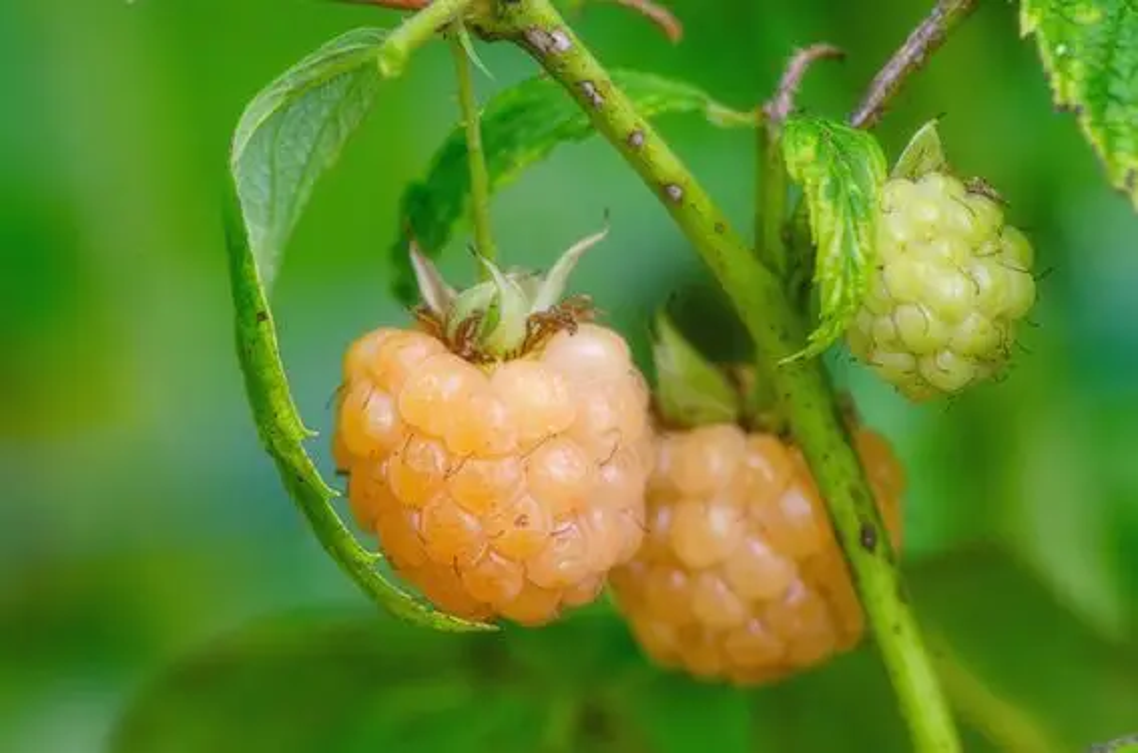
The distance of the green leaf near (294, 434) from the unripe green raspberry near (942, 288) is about 0.041 m.
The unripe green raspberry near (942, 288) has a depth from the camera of 0.181 m.
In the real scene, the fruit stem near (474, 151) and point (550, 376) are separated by 0.015 m, point to point.
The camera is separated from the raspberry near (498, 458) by 0.188 m.
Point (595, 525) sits 0.191 m from the camera.
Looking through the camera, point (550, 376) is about 0.189 m away.
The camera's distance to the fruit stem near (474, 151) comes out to 0.189 m.
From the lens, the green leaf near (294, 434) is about 0.175 m away.
